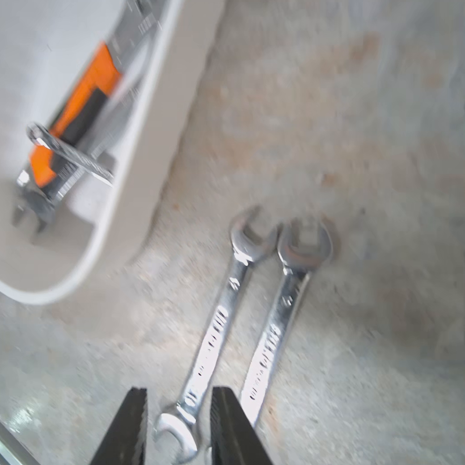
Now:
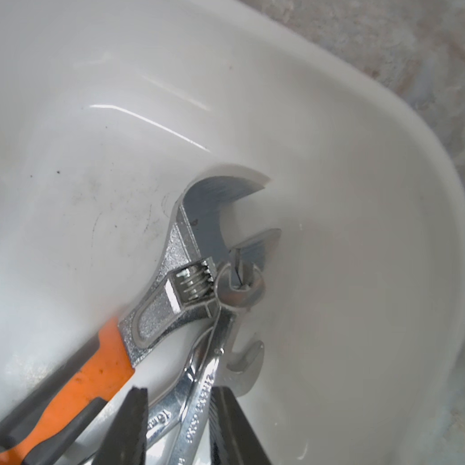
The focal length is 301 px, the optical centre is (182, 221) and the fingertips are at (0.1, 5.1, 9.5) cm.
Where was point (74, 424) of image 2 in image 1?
[86, 110]
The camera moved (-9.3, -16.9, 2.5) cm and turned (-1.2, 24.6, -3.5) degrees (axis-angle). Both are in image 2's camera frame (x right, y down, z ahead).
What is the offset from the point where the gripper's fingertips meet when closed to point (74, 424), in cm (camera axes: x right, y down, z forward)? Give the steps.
In image 1: (86, 110)
Lens distortion: small
Corrected for the turn = (86, 110) rotated by (1.2, -24.6, 3.5) degrees = (-83, 58)
Shift in y = 58 - 424 = -366 px
Pixels from centre = 58 - 221 = -163 px
Depth = (focal length × move down - pixels from centre × move ahead) / shift = (301 × (-16.9) - (-163) × 2.5) / (-366) = (-5086.9 - (-407.5)) / (-366) = -4679.4 / (-366) = 12.8 cm
Right of the camera ≈ -4.6 cm
Down from the camera ≈ 8.0 cm
From the fingertips = (right, down, depth) - fingertips = (-4.6, 8.0, 12.8) - (0.1, 5.1, 9.5) = (-4.7, 2.9, 3.3) cm
Between the fingers? no
